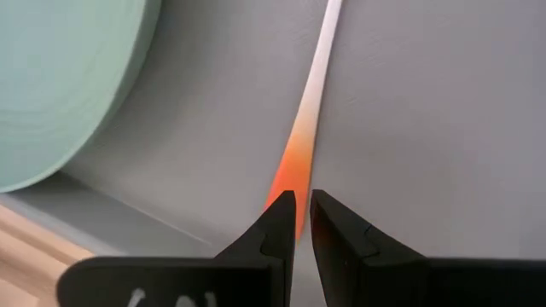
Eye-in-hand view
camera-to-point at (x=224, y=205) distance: 5.7 inches.
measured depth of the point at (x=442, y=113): 4.4 inches.
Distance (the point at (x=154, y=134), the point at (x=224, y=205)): 2.1 inches.
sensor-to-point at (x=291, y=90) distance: 4.8 inches.
